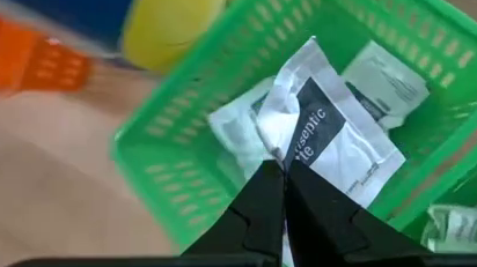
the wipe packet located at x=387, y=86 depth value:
197 mm
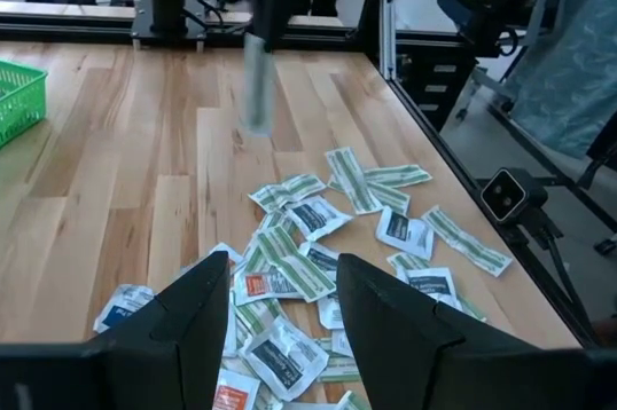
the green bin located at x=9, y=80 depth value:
453 mm
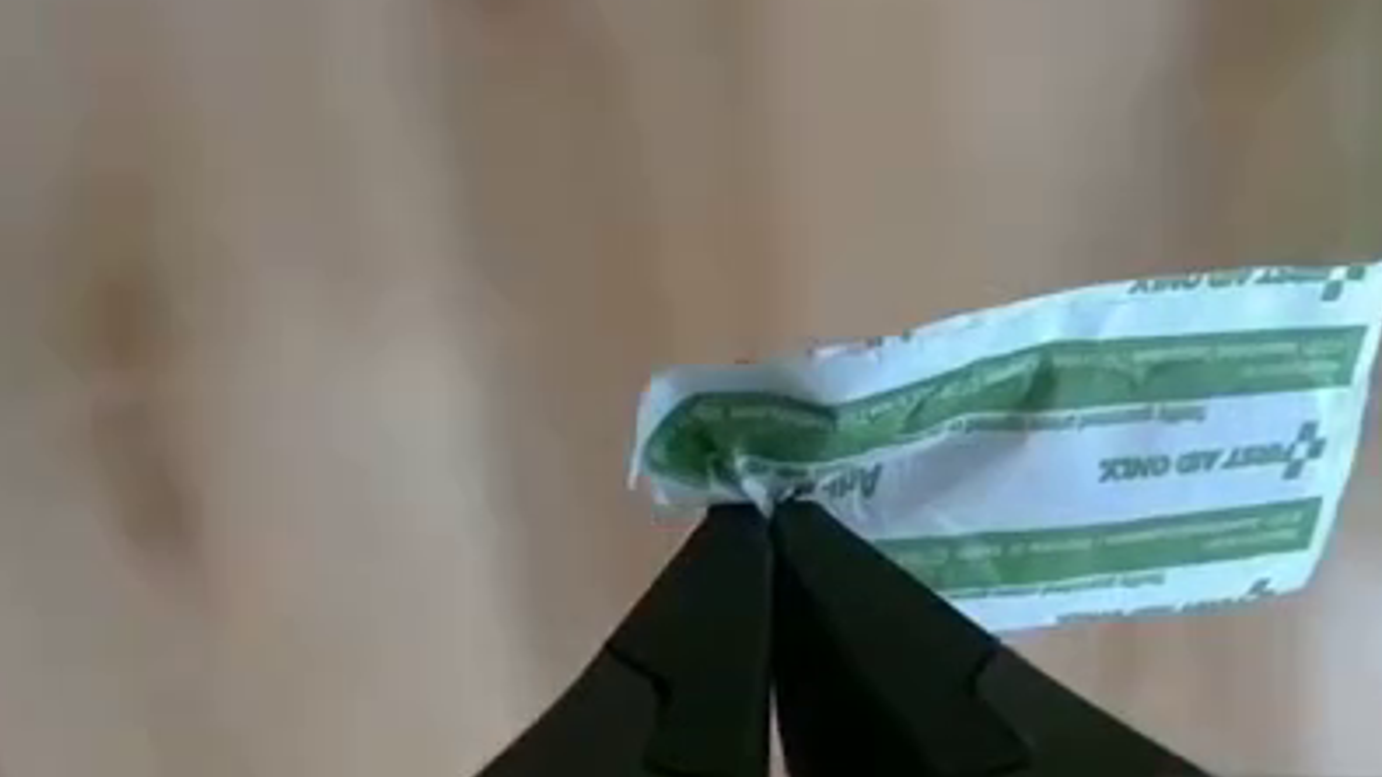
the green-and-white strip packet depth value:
105 mm
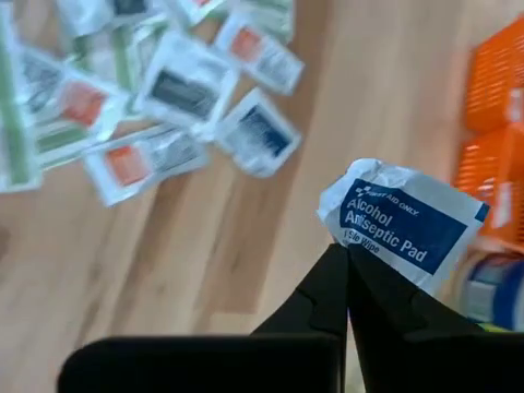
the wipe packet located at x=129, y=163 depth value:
204 mm
